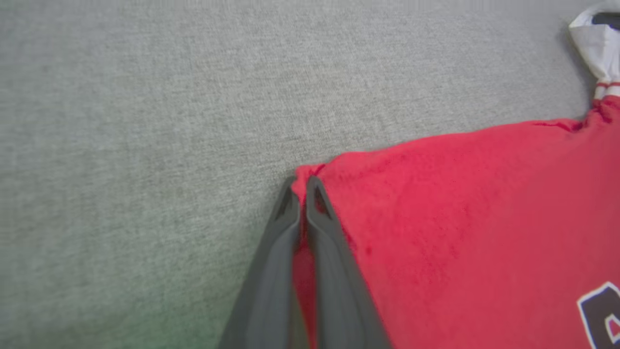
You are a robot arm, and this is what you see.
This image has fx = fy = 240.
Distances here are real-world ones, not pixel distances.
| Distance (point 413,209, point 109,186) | 13 centimetres |
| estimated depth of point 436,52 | 14 centimetres |
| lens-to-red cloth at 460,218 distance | 11 centimetres |
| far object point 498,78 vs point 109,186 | point 498,78 |
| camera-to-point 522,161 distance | 13 centimetres |
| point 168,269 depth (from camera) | 8 centimetres |
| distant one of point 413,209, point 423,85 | point 423,85 |
